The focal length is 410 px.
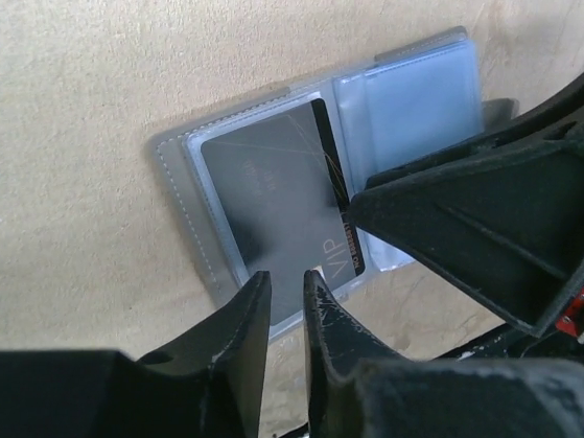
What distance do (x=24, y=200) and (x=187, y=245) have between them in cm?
5.6

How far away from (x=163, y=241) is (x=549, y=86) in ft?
0.774

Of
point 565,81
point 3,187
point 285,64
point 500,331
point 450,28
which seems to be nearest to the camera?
point 3,187

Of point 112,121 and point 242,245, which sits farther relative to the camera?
point 242,245

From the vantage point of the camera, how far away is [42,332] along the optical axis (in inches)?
5.80

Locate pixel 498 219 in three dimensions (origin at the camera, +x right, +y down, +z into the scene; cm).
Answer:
(7.0, 0.0, 13.4)

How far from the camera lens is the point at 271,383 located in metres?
0.200

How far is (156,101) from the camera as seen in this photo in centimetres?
14.3

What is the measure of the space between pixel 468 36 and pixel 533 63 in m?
0.056

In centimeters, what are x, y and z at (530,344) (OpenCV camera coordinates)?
(17.5, 9.2, 29.0)

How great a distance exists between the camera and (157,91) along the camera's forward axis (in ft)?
0.467

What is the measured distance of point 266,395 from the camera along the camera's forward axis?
20.1cm

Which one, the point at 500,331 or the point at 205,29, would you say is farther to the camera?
the point at 500,331

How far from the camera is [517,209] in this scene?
0.426 ft

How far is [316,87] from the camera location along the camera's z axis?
0.538ft

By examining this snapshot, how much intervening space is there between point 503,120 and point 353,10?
0.380ft

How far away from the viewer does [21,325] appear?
0.471ft
